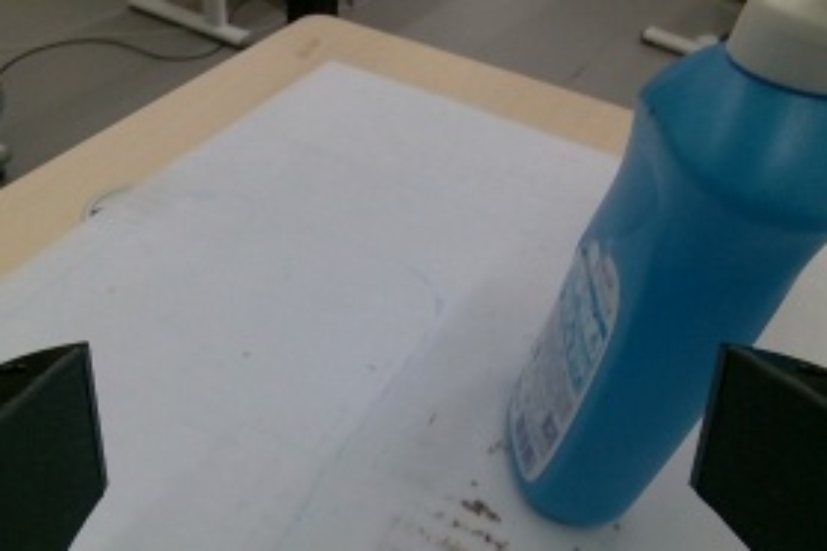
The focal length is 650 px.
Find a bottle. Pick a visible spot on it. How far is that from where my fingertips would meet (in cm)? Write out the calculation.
Where the fingertips would meet: at (396, 397), depth: about 11.4 cm
Bottle: at (748, 167), depth: about 14.9 cm
Forward = object depth - fingertip depth = 14.9 - 11.4 = 3.5 cm
Right of the fingertips: about 8.5 cm
Down from the fingertips: about -5.1 cm
Distance = sqrt(forward^2 + right^2 + down^2) = sqrt(3.5^2 + 8.5^2 + (-5.1)^2) = 10.5 cm
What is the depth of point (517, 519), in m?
0.262
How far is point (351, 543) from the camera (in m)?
0.250
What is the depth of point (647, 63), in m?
2.228
